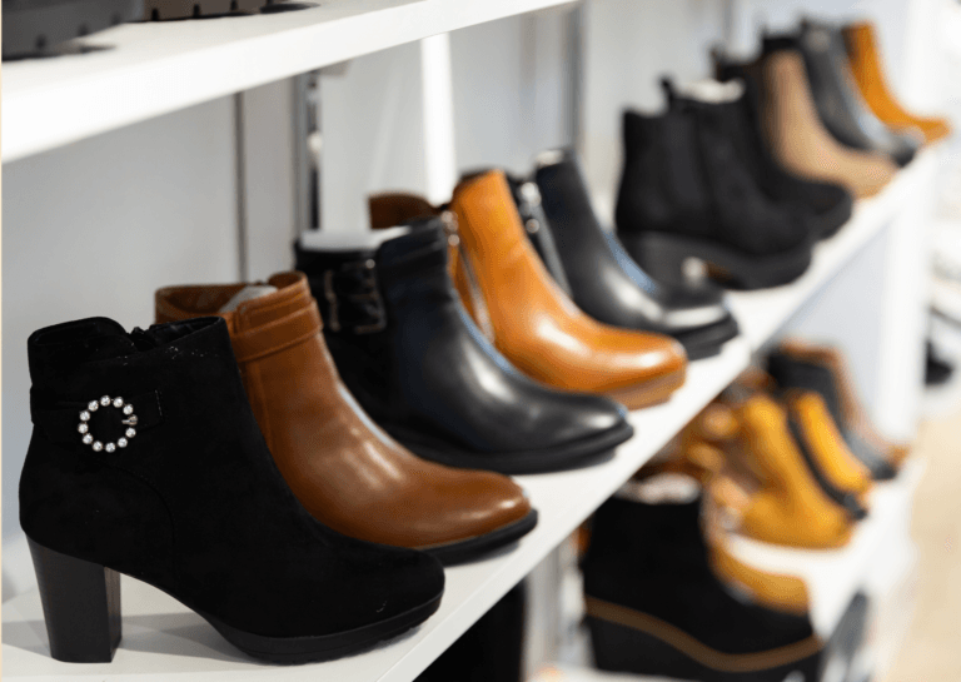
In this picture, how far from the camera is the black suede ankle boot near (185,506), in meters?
0.956
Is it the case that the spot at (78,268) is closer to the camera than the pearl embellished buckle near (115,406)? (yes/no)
no
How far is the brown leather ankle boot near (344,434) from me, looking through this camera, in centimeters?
106.0
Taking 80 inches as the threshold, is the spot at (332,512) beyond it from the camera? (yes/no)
no
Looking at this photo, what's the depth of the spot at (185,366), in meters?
0.943
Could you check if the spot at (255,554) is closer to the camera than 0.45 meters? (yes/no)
no
